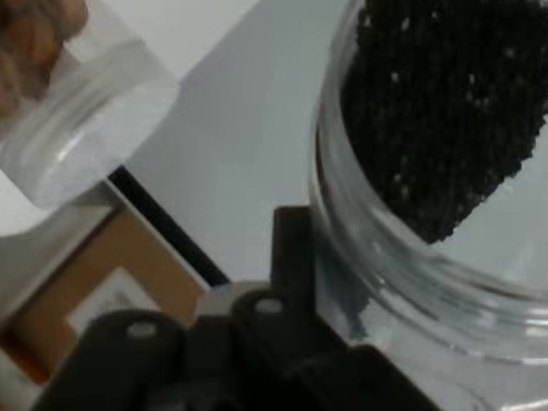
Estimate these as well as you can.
Seen from the camera, the point at (34,346) lies at a depth of 55.3 inches.
From the viewpoint of this photo, the point at (255,311) is 5.6 inches away.
Of the point at (538,343) and the point at (27,20), the more distant from the viewpoint is the point at (27,20).
Measured from the camera, the point at (274,130) is 44.4 inches away.
The point at (448,36) is at a depth of 7.0 inches.
